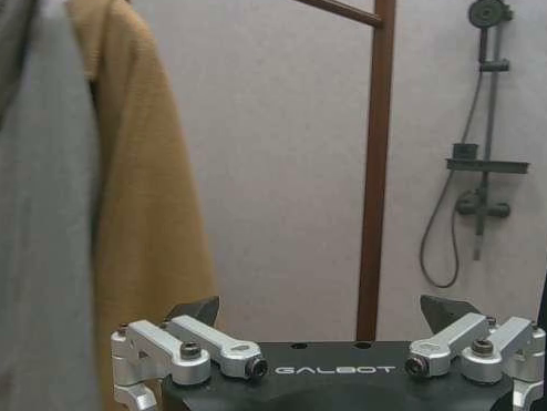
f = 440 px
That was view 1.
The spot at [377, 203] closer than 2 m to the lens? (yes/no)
Yes.
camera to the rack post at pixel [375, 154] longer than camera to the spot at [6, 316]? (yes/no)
Yes.
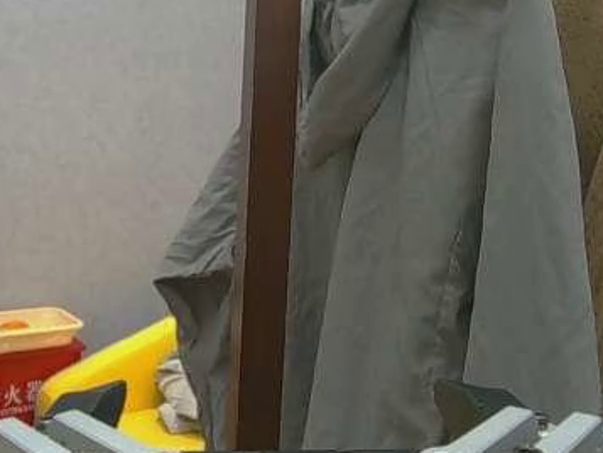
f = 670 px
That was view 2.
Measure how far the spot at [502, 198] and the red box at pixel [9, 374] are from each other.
1.63 m.
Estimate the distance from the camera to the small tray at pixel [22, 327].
1.78 m.
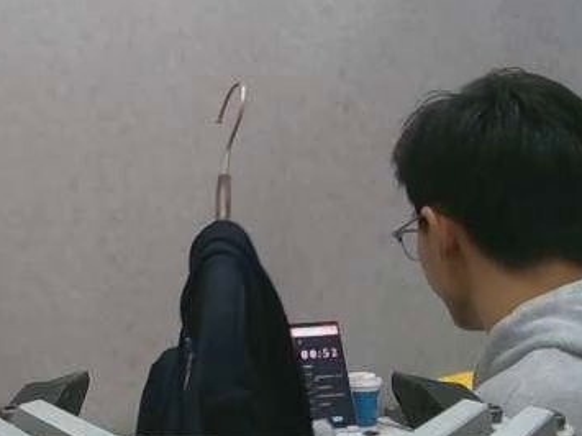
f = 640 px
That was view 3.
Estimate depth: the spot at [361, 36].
1.69 m.
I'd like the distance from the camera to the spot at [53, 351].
1.39 m.
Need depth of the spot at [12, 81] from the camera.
1.41 m.
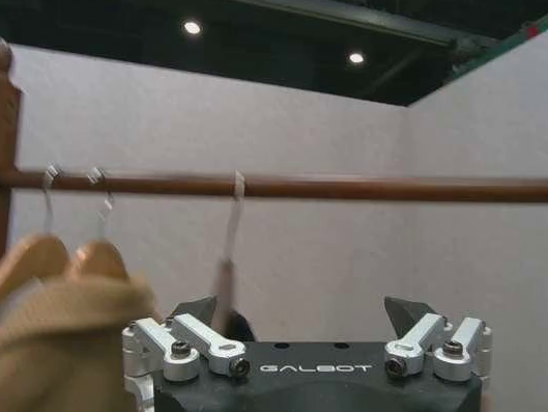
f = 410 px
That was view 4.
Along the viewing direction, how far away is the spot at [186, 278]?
0.93 m.
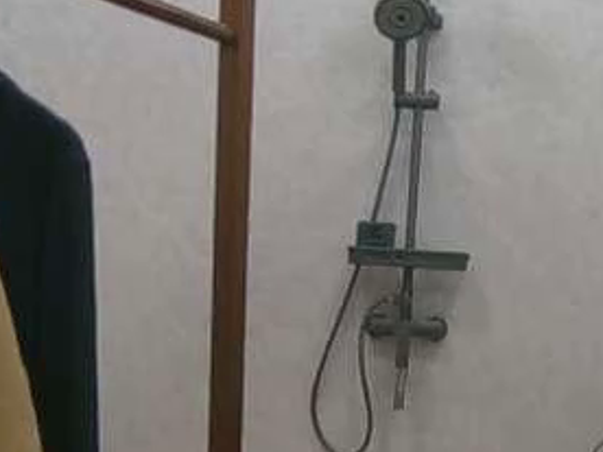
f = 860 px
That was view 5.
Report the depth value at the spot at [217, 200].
1.25 m.
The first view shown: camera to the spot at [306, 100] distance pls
1.95 m.
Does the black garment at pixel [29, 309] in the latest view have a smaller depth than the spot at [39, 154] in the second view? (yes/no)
Yes.
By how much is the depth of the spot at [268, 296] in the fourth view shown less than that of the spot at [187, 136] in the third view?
0.55 m.
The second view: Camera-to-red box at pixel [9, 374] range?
1.67 m.
